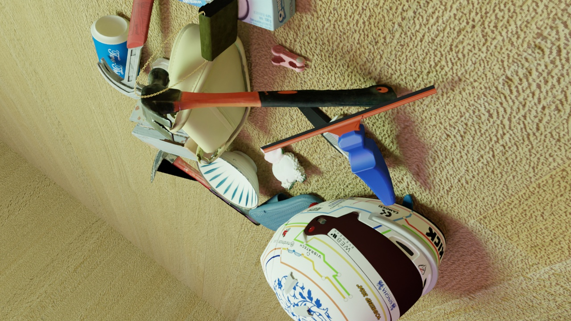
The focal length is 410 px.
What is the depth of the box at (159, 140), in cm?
87.0
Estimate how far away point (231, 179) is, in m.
0.906
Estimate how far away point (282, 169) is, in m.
0.802
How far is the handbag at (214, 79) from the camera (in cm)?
69.5
